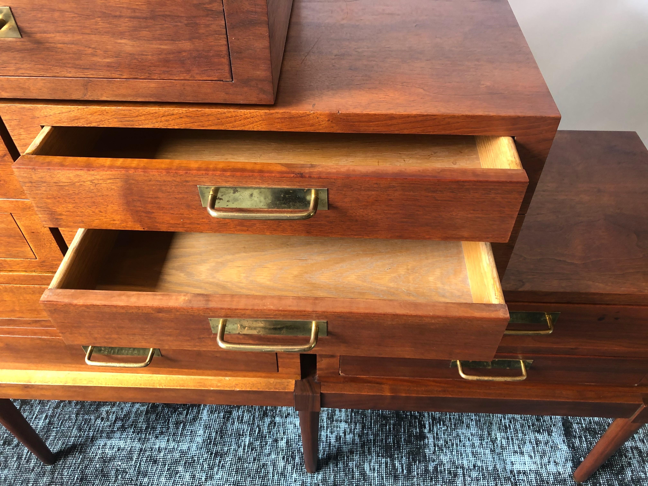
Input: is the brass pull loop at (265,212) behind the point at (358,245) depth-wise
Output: nope
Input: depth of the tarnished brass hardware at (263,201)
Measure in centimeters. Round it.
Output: 63 cm
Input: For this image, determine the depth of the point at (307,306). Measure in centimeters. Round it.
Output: 62 cm
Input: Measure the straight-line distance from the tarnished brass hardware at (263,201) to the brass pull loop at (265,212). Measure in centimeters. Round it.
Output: 1 cm
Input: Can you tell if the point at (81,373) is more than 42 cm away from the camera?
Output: yep
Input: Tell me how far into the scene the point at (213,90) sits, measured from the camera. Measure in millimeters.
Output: 608 mm
